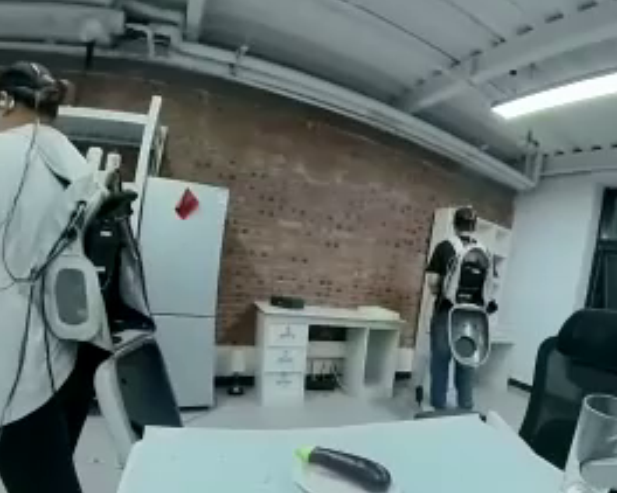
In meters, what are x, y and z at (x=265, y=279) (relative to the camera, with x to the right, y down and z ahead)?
(-0.369, 0.269, 3.158)

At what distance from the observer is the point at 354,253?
3397mm

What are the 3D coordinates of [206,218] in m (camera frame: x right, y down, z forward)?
(-0.654, -0.190, 2.467)

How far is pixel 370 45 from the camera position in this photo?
2807 millimetres

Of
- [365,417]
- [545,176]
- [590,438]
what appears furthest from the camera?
[545,176]

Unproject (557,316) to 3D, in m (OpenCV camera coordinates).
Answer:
(2.597, 0.627, 3.072)

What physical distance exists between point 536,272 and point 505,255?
0.422 metres

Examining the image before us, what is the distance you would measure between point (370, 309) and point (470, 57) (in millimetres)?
2261

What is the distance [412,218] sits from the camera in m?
3.599

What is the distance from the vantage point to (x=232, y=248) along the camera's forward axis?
310.3 centimetres

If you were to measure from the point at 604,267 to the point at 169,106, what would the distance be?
4425 mm

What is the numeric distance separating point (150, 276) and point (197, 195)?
0.580 m

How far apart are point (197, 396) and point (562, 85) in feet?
10.390

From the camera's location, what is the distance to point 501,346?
11.192ft

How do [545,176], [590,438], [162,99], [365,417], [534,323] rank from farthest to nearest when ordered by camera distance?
[545,176], [534,323], [162,99], [365,417], [590,438]

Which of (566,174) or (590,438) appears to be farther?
(566,174)

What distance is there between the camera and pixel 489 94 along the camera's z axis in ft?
9.443

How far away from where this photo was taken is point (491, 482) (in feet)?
1.398

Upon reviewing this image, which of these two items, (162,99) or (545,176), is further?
(545,176)

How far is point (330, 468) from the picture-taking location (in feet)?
1.523

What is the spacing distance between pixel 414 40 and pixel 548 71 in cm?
101.4

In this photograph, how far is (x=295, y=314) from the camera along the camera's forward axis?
266.5 centimetres

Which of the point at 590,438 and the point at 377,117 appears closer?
the point at 590,438
